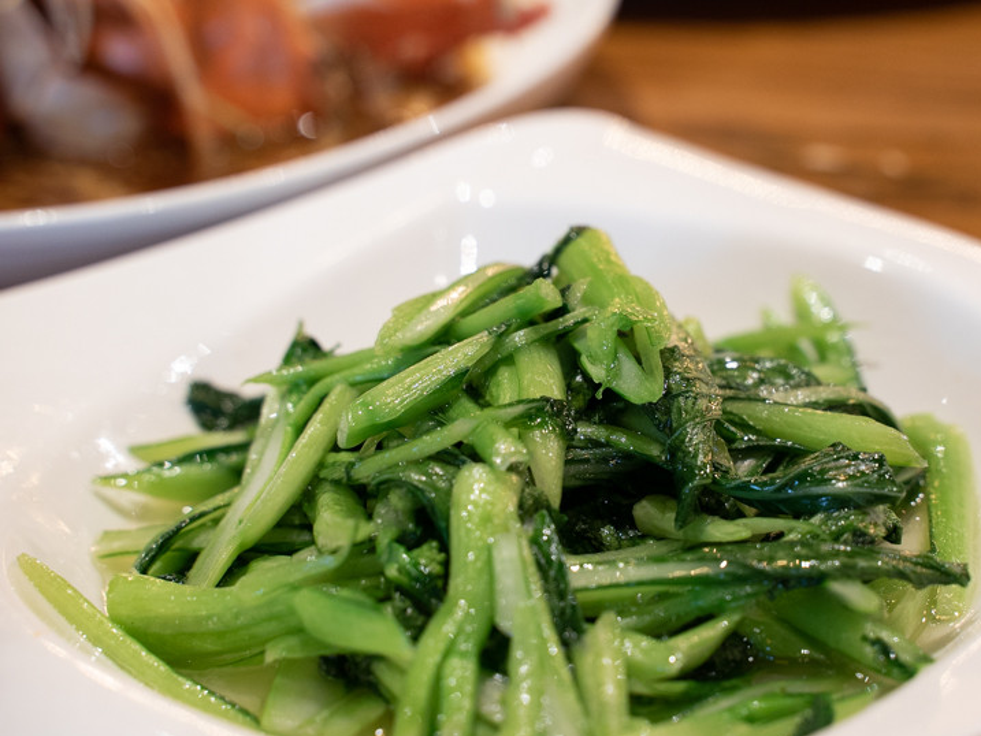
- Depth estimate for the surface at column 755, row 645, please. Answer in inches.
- 9.9 in
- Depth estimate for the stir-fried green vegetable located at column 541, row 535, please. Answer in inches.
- 9.4 in
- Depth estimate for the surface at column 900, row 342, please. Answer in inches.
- 13.2 in
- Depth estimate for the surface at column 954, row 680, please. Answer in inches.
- 8.7 in
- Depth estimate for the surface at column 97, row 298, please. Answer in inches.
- 12.6 in
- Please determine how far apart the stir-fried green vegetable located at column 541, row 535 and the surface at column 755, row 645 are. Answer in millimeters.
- 48 mm
